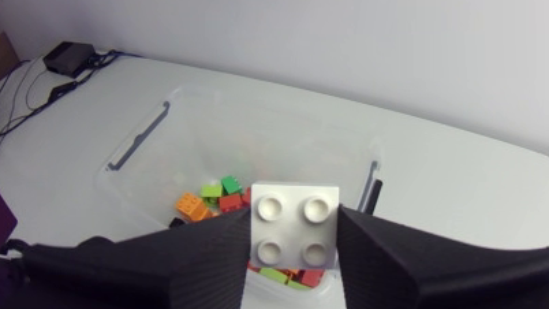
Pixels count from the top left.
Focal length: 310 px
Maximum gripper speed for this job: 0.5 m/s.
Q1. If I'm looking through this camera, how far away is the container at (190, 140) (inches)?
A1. 17.5 inches

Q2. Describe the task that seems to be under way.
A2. The gripper is holding a toy brick above a clear bin, either picking it out or putting it in.

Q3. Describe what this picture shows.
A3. A black gripper holds a white studded toy brick in front of a clear plastic bin with colorful bricks inside, on a white table.

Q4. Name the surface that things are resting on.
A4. A white tabletop

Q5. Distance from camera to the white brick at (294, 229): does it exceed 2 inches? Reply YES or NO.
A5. YES

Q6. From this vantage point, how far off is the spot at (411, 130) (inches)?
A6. 21.2 inches

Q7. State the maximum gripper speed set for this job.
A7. 0.5 m/s

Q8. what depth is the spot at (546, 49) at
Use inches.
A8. 13.1 inches

